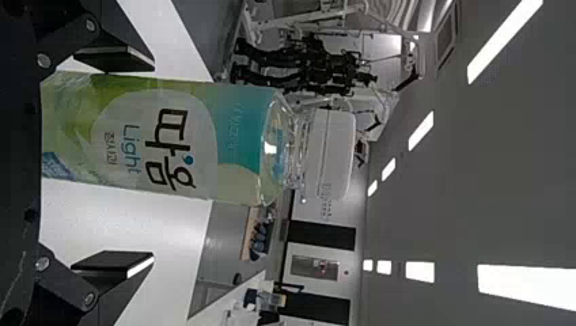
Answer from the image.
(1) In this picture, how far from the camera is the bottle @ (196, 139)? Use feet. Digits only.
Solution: 0.4
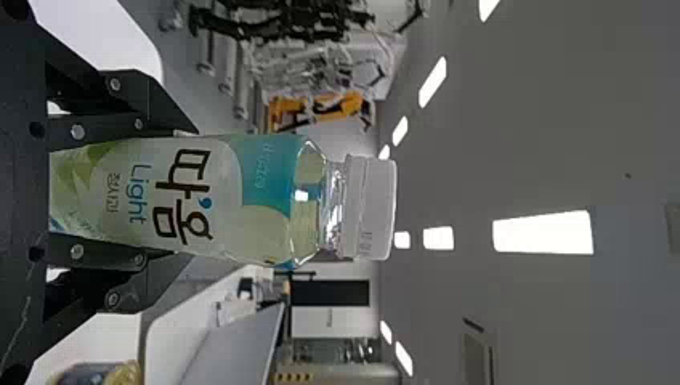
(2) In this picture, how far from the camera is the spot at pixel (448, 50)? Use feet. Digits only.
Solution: 16.7
